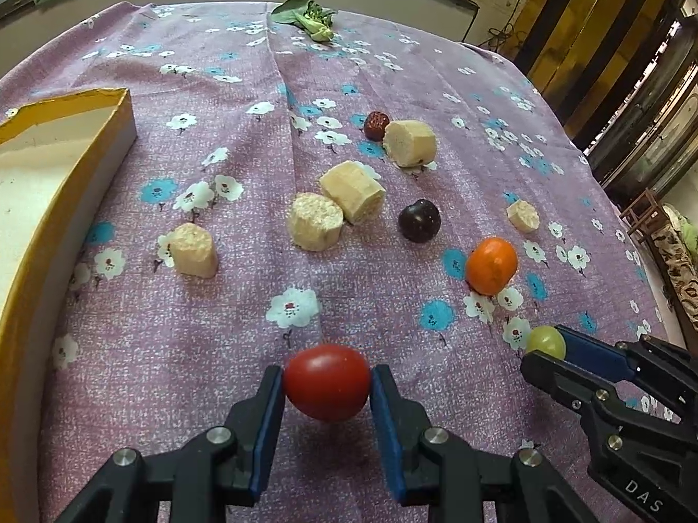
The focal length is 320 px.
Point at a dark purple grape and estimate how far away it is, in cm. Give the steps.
Location: (418, 221)
Edge pixels: (410, 204), (430, 240)
Apparent size = √((430 - 410)² + (240 - 204)²) = 41 px
True size ≈ 2.5 cm
Depth = focal length · true size / apparent size = 320 · 2.5 / 41 = 19.5 cm
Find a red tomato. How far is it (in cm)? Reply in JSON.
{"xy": [326, 378], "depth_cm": 10.6}
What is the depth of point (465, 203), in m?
0.230
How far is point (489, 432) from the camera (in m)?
0.145
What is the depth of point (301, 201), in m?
0.173
